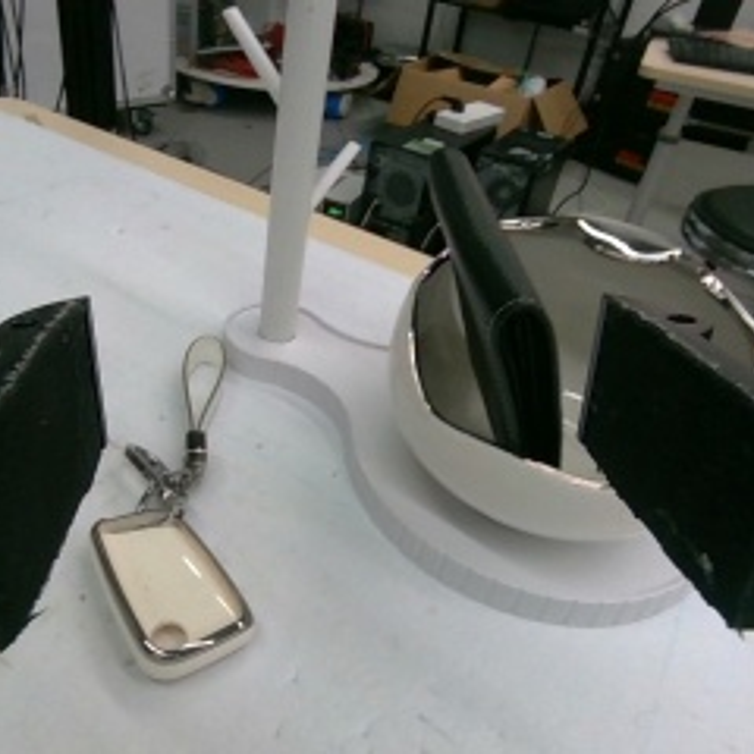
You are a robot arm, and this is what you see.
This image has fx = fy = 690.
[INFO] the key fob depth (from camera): 23.5 cm
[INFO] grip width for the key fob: 3.7 cm
